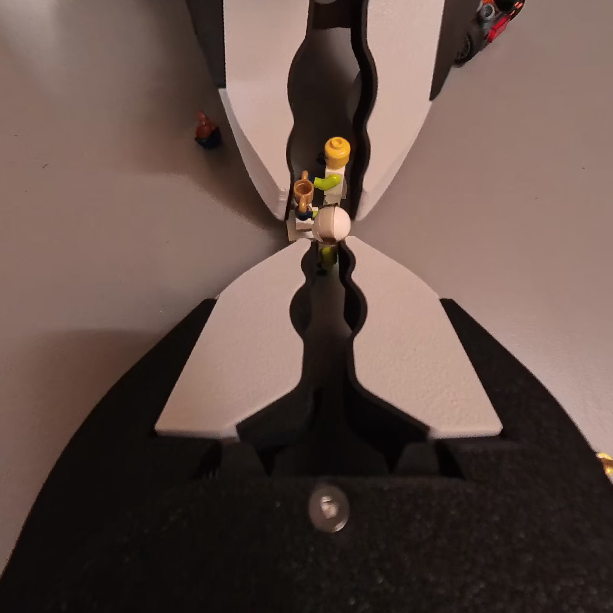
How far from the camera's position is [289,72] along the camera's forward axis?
0.110 m

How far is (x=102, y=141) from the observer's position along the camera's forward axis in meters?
0.178

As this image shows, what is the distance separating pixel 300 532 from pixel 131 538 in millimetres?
22

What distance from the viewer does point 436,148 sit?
16.9cm

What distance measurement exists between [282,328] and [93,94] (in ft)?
0.633

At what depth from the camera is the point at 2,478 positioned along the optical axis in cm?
14.4

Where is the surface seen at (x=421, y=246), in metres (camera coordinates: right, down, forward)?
(0.055, -0.030, 0.157)

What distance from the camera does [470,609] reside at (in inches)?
1.75

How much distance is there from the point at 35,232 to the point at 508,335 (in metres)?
0.219

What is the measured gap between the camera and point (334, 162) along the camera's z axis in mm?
129

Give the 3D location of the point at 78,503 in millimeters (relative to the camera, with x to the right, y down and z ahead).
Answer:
(-34, 29, 60)

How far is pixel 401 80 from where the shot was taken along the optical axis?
0.111m

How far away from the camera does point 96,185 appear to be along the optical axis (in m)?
0.172

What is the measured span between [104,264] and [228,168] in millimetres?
73

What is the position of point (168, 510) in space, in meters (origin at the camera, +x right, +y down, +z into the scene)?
(-0.019, 0.028, 0.055)

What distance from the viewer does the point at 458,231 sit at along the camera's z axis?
0.158m
